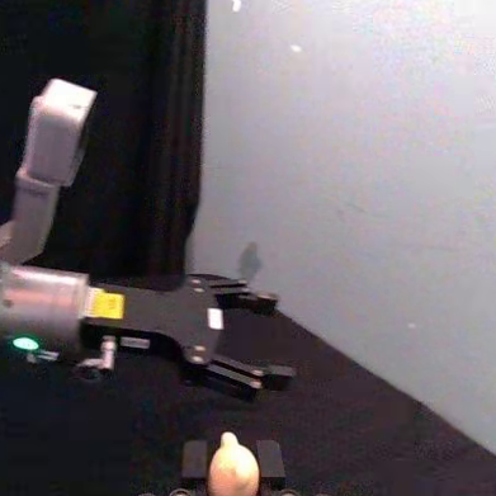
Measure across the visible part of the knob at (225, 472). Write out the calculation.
True span ≈ 1.5 cm
Endpoints: (208, 470), (259, 478)
Span in the image = √((259 - 208)² + (478 - 470)²) = 52 px
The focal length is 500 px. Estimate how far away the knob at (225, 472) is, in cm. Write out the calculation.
Depth = focal length · true span / span in the image = 500 · 1.5 / 52 = 14.4 cm
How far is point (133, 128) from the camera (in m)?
0.921
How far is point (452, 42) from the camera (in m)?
0.483
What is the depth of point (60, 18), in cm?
80.2
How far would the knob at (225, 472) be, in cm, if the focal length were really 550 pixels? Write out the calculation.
Depth = focal length · true span / span in the image = 550 · 1.5 / 52 = 15.9 cm
